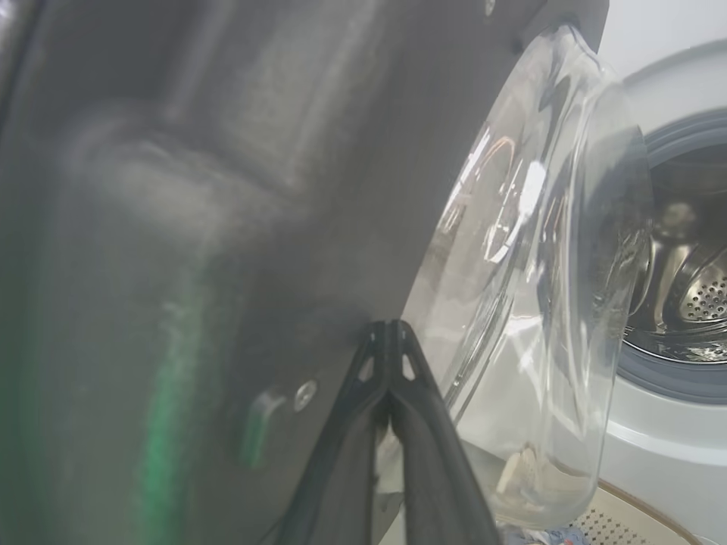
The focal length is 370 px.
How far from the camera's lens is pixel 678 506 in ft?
1.462

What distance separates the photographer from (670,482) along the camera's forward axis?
44.6 cm

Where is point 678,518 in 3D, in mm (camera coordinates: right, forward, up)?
(444, 452, -349)

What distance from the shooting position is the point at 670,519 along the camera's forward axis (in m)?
0.451

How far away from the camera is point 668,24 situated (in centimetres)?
33.4

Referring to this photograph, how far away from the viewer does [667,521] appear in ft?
1.493

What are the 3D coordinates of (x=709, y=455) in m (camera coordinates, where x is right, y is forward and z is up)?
(0.442, 0.410, -0.234)

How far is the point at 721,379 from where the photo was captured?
0.404 m

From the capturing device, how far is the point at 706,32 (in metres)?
0.317

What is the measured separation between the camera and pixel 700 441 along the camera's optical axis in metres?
0.416

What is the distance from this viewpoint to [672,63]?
34.0 cm
